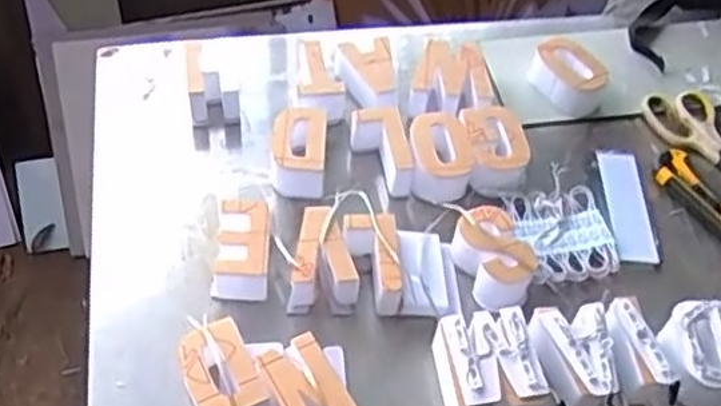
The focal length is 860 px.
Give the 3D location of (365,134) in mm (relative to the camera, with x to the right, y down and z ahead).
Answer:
(4, -71, 894)

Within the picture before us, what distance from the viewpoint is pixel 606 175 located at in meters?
0.901

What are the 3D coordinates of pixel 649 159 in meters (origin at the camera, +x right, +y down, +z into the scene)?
(0.305, -0.045, 0.935)

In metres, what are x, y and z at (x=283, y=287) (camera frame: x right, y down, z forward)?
(-0.073, 0.080, 0.806)

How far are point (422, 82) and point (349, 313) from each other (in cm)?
29.0

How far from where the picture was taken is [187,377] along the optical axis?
0.686 metres

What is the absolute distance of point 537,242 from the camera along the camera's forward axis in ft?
2.733

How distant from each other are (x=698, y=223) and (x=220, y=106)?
502 mm

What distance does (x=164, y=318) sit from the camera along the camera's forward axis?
2.510ft

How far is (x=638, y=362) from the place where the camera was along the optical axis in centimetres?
72.5

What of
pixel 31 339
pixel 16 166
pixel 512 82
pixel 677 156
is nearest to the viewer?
pixel 677 156

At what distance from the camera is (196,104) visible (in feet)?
3.016

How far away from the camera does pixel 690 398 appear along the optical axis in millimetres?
725

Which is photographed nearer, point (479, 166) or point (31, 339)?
point (479, 166)

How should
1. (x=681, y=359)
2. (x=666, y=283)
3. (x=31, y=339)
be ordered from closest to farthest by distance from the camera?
(x=681, y=359), (x=666, y=283), (x=31, y=339)

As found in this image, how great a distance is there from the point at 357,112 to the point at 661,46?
1.334 ft

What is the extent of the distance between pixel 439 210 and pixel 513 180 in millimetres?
81

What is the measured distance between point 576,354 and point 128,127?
0.535 metres

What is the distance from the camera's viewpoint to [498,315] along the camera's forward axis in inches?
29.59

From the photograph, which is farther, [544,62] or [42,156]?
[42,156]

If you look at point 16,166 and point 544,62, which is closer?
point 544,62

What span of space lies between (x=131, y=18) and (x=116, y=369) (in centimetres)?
116.6

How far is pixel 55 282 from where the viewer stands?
167.0 centimetres
